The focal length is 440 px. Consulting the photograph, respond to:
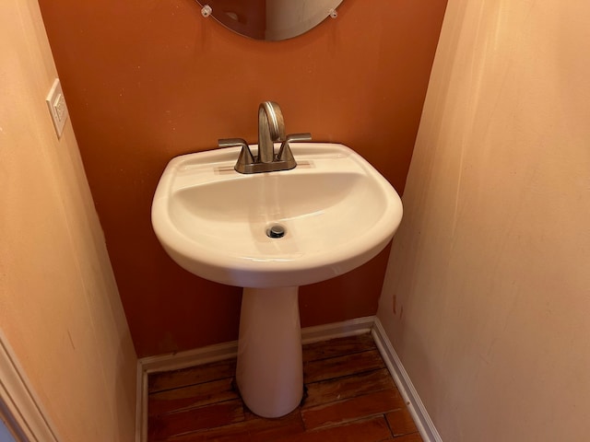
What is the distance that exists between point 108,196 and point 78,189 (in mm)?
125

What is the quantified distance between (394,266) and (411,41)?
2.36ft

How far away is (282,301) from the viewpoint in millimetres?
1183

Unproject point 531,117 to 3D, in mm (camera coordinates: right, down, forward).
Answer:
(447, -196, 830)

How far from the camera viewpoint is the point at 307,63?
1062 millimetres

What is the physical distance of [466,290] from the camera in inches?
42.7

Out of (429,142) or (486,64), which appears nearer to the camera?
(486,64)

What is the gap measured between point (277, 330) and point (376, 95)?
2.27 feet

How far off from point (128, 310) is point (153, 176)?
0.48 meters

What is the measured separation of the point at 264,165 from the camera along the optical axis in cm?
109

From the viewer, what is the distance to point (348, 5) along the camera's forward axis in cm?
101

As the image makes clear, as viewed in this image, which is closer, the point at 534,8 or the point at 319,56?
the point at 534,8

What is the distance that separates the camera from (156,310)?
1.39 metres

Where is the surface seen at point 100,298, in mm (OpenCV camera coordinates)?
(-476, 190, 1072)

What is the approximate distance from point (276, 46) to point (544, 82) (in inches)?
22.4

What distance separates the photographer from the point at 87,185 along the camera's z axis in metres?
1.09

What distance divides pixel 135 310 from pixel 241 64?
82 centimetres

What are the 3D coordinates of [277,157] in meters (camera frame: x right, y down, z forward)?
(-0.04, -0.16, 1.10)

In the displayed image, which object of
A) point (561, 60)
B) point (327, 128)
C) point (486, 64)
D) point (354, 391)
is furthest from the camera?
point (354, 391)

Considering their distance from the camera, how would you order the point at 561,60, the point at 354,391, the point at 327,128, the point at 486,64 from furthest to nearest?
the point at 354,391, the point at 327,128, the point at 486,64, the point at 561,60

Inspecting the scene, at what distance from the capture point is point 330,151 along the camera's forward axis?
1.19 meters

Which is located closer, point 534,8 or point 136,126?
point 534,8

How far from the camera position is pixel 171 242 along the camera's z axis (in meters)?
0.85
